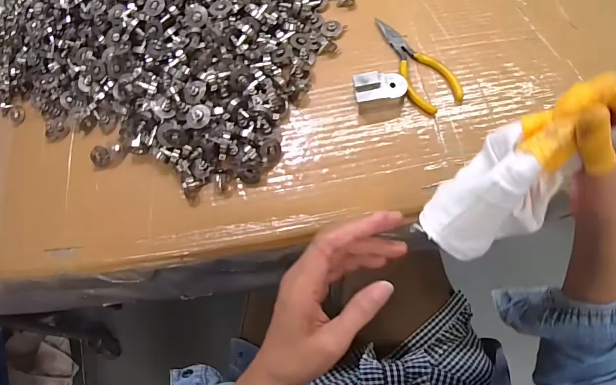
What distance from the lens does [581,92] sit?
0.617 feet

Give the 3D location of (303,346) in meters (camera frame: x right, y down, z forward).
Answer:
(-0.005, 0.106, 0.272)

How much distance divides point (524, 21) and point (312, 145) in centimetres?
27.3

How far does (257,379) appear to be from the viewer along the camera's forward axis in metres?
0.293

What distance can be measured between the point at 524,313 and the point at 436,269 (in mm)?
200

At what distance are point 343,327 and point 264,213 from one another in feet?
0.405

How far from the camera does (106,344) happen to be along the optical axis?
0.965 m

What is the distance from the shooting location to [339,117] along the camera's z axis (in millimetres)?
370

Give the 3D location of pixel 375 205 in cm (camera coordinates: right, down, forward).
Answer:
(5.7, 1.1, 34.6)

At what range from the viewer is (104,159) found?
0.380 meters

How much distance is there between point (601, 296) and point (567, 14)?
0.325 meters

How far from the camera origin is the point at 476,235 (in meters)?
0.258

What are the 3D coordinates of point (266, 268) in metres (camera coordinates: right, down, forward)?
(-0.038, 0.069, 0.370)

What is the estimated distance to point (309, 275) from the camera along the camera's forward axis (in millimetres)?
273

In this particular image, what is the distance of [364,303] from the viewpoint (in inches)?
10.82

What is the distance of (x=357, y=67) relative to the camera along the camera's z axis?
38.8 centimetres
